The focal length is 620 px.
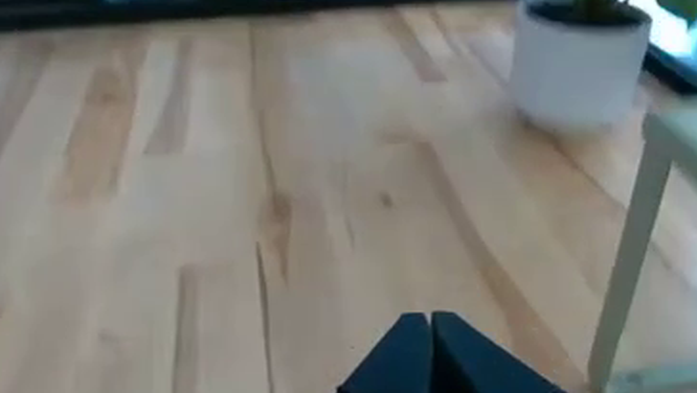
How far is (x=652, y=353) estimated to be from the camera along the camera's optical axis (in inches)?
11.43

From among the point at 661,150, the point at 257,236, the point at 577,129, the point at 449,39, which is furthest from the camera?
the point at 449,39

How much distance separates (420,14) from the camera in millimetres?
694

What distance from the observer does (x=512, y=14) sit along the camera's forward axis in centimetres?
69.1

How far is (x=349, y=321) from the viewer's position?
31.5 cm

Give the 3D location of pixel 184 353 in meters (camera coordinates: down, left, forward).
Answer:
(0.076, 0.078, 0.300)

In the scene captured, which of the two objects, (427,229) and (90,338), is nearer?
(90,338)

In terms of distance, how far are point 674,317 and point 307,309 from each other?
0.191 meters

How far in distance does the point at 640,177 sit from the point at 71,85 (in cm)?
49.0

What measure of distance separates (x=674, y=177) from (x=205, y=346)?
326 mm

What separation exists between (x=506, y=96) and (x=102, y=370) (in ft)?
1.236

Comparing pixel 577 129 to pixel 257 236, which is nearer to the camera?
pixel 257 236

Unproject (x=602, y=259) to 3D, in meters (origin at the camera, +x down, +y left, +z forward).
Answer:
(0.036, -0.146, 0.350)

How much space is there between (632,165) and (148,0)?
20.02 inches

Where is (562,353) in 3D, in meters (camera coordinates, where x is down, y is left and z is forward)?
(0.076, -0.103, 0.292)

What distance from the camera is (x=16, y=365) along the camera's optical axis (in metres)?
0.297

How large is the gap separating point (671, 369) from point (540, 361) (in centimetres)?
6.1

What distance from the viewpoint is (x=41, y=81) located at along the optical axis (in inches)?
22.15

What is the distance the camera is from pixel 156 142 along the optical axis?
0.469m

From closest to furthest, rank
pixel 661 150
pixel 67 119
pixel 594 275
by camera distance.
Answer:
1. pixel 661 150
2. pixel 594 275
3. pixel 67 119

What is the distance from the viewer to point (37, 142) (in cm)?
47.5

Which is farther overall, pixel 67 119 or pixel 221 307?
pixel 67 119

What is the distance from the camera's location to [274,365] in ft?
0.959
